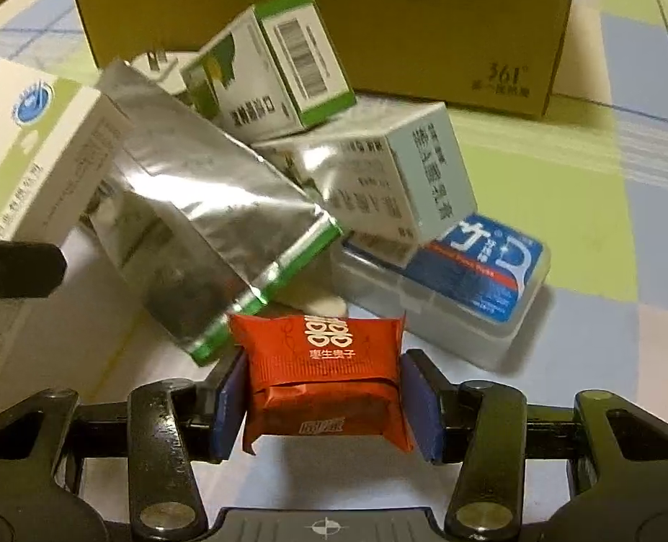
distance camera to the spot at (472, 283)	0.21 m
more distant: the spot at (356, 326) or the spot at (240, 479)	the spot at (240, 479)
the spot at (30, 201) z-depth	0.16 m
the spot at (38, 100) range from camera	0.17 m
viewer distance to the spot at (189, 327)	0.22 m
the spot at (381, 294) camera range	0.22 m
